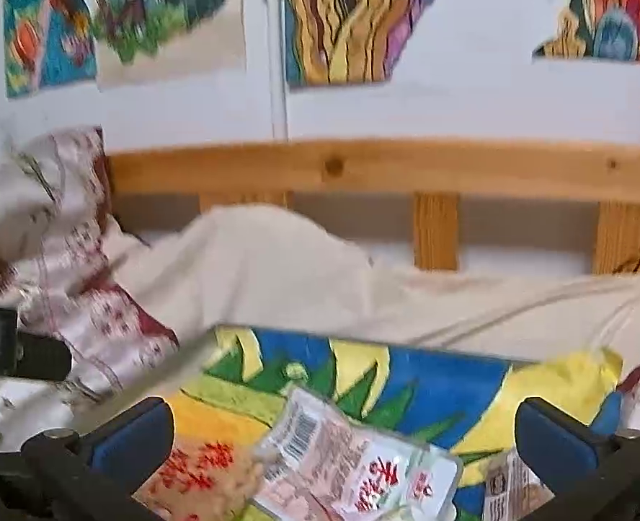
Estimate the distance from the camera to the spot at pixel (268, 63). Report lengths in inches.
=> About 24 inches
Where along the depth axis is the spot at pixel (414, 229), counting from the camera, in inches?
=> About 21 inches
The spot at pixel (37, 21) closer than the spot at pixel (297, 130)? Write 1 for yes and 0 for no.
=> 0
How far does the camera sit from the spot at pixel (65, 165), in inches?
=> About 22 inches
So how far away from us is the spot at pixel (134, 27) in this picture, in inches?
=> About 26 inches
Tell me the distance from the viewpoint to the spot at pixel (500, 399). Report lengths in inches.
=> About 15 inches
